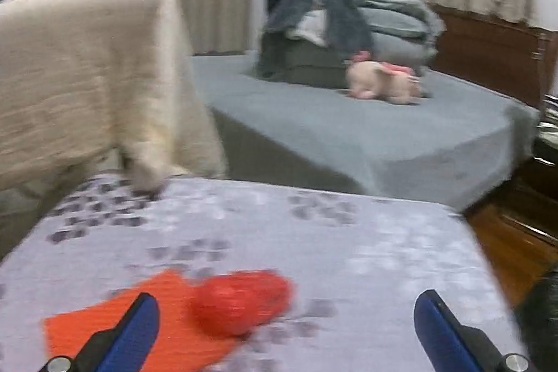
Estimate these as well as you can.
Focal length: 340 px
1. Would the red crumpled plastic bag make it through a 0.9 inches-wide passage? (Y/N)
N
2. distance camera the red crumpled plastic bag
9.5 inches
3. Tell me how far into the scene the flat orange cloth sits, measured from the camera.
9.0 inches
